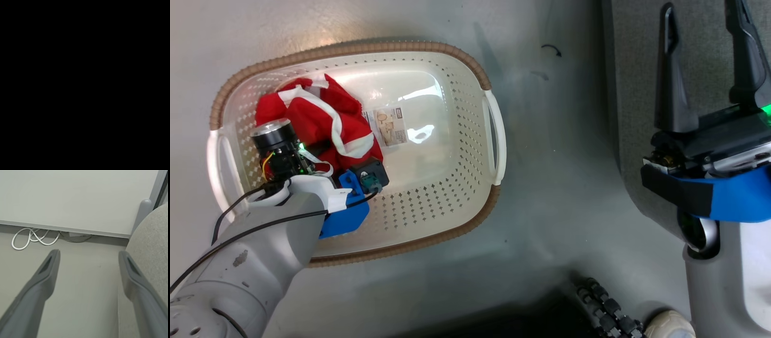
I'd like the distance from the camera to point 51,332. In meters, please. 0.41 m.
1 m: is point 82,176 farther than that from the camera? No.
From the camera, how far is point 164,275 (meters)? 0.17 m.
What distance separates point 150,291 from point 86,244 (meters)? 0.63 m.
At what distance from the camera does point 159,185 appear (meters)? 0.49 m.
